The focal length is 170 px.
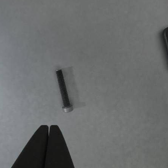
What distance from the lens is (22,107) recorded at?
0.274 meters

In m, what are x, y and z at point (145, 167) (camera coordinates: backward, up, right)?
(-0.333, -0.158, 0.114)

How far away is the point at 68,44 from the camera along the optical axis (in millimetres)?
275

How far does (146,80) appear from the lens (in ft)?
1.011

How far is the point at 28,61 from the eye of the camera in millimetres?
266

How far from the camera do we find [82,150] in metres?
0.305

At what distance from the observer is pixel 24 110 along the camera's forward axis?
10.85 inches

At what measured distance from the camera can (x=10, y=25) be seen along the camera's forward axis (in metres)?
0.253

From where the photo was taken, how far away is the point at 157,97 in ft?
1.038

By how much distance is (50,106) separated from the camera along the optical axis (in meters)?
0.283
